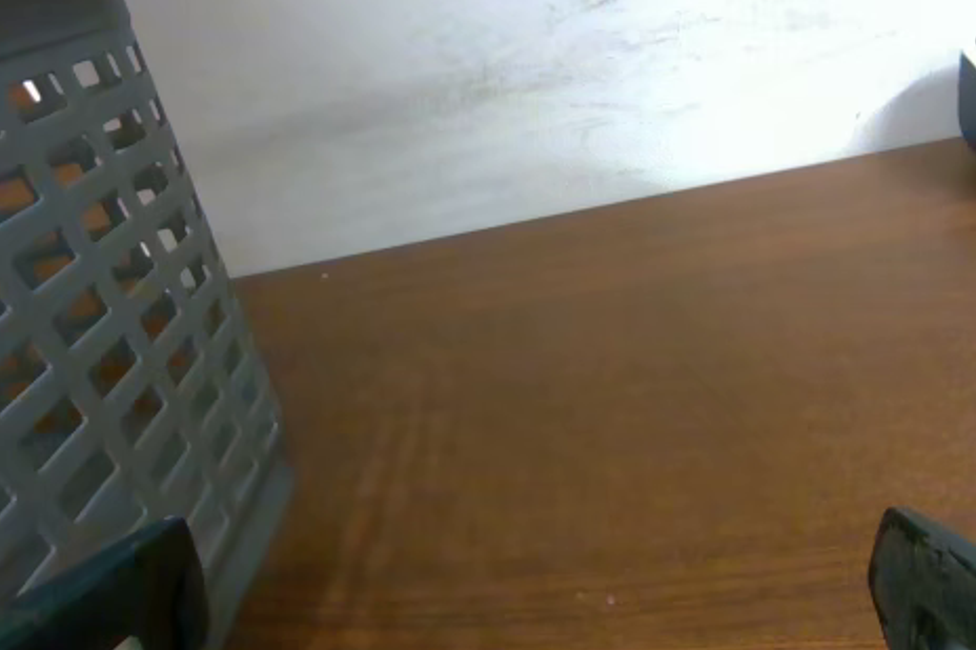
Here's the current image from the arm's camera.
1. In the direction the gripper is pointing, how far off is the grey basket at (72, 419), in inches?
5.1 inches
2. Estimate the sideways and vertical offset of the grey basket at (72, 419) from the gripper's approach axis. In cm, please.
left 16.7 centimeters and down 7.0 centimeters
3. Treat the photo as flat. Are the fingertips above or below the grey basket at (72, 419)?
below
